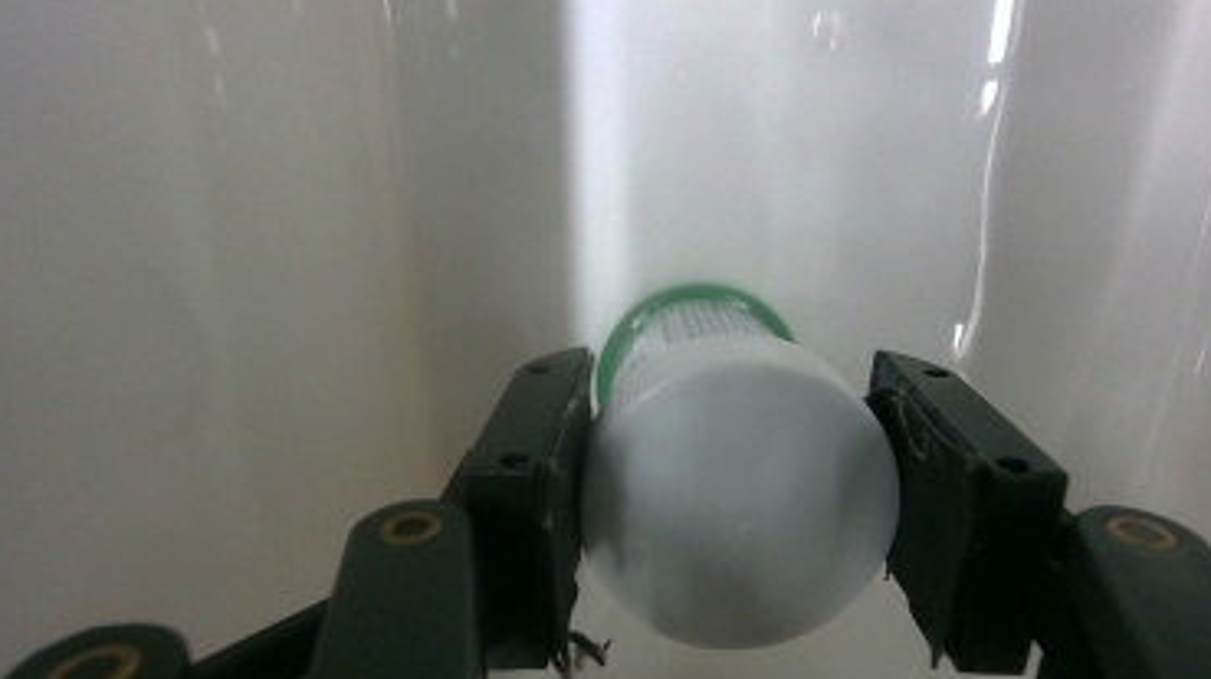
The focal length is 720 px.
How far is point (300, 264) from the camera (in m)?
0.144
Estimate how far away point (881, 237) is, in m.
0.140
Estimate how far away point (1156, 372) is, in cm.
14.9
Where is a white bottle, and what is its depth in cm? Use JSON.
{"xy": [730, 506], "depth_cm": 8.5}
